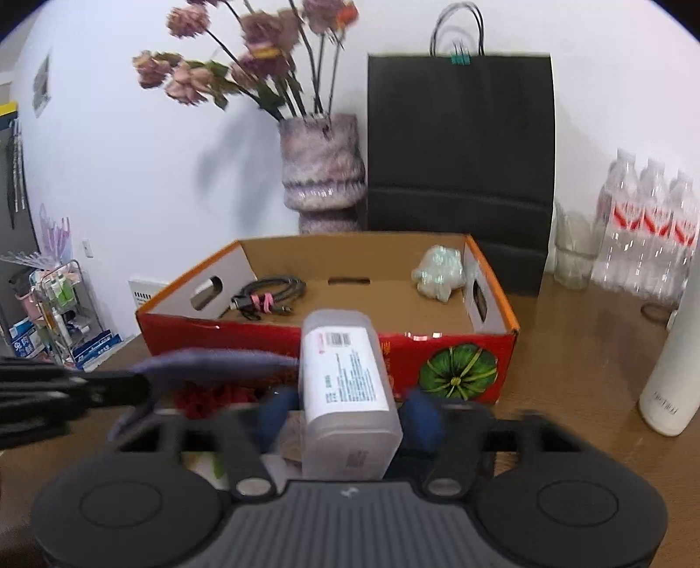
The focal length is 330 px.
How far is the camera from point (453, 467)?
63 millimetres

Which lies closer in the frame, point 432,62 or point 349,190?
point 432,62

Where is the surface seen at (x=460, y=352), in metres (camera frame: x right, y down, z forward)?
(0.072, 0.025, 0.206)

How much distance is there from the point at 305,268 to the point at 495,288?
0.899 ft

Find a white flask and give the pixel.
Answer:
(674, 372)

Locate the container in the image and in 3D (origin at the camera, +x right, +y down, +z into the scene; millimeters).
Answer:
(346, 367), at (-2, 24, 146)

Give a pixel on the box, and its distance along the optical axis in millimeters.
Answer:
(455, 372), 216 millimeters

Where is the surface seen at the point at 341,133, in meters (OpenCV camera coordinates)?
(-0.012, -0.259, 0.413)

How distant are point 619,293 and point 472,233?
27.8 centimetres

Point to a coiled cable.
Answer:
(267, 295)

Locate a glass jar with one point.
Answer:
(573, 254)

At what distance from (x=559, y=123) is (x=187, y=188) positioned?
2.664 feet

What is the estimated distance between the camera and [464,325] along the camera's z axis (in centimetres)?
33.6

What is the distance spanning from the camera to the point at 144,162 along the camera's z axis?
28.54 inches

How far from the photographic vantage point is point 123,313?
1183 millimetres

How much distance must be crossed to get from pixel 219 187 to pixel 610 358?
2.580 ft

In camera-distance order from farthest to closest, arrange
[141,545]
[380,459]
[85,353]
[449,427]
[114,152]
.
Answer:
[85,353], [114,152], [380,459], [449,427], [141,545]

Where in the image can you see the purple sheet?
(219, 363)

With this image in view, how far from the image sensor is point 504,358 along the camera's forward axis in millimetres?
205

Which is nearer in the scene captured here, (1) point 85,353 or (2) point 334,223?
(2) point 334,223

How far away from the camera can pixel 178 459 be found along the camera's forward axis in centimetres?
6.1

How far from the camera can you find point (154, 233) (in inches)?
33.04

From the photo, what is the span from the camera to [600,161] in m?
0.354
